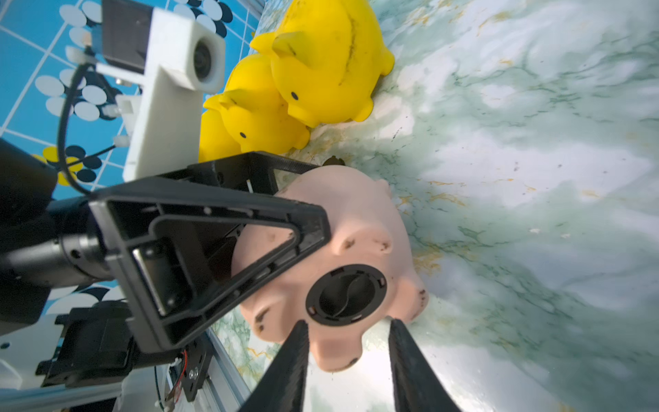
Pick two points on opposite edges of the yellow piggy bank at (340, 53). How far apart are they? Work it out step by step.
True size: about 10.5 cm
Edge pixels: (278, 88), (380, 31)
Size in pixels = sqrt((380 - 278)^2 + (88 - 31)^2) = 117 px
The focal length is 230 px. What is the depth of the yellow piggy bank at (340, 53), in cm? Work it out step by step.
Depth = focal length * true size / size in pixels = 230 * 10.5 / 117 = 20.6 cm
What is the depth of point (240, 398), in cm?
6.2
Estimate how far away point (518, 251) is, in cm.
13.4
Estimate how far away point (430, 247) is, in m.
0.166
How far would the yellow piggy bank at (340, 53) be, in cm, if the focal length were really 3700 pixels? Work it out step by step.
Depth = focal length * true size / size in pixels = 3700 * 10.5 / 117 = 332.1 cm
